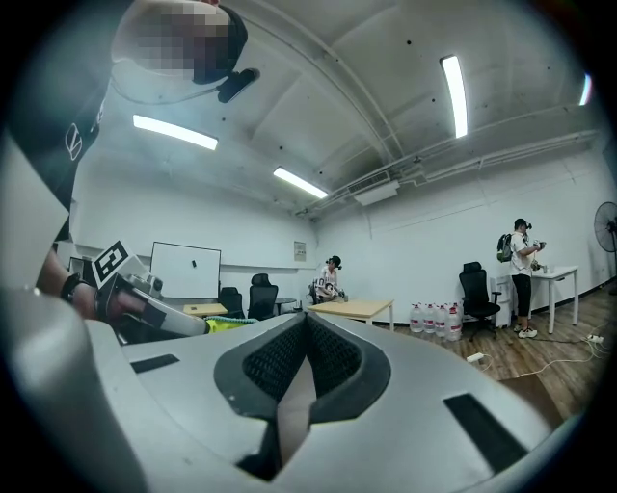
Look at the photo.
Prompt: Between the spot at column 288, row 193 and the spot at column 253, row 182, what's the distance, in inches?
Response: Best guess: 38.4 inches.

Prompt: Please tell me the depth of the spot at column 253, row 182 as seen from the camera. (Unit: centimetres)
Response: Estimated at 309.4 centimetres.

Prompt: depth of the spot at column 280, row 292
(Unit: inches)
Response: Roughly 141.7 inches.

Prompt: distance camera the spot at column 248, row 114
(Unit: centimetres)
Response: About 168.6 centimetres from the camera.

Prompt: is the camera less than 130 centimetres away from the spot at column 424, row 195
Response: No.

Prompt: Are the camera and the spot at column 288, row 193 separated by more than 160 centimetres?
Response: Yes.

